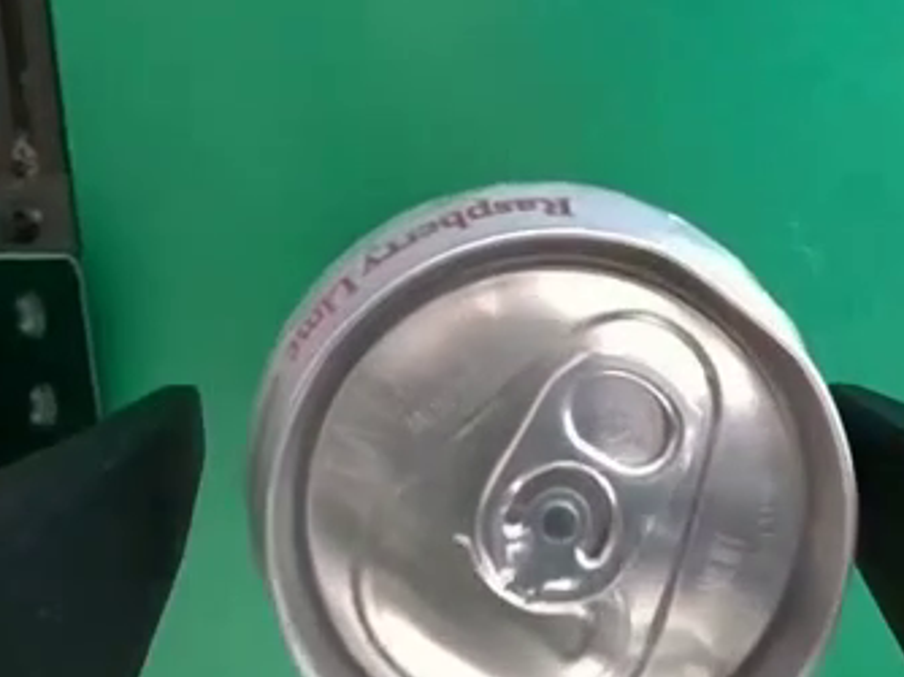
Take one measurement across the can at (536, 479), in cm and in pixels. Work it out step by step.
Actual size ≈ 5.4 cm
Edges: (253, 479), (851, 479)
Size in pixels = 851 - 253 = 598 px
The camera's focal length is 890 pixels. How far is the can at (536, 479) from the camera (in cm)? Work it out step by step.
Distance from the camera = focal length * actual size / size in pixels = 890 * 5.4 / 598 = 8.0 cm
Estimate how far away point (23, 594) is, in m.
0.069
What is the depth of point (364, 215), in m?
0.197
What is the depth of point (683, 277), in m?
0.079
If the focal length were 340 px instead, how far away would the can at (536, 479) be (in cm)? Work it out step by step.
Distance from the camera = focal length * actual size / size in pixels = 340 * 5.4 / 598 = 3.1 cm
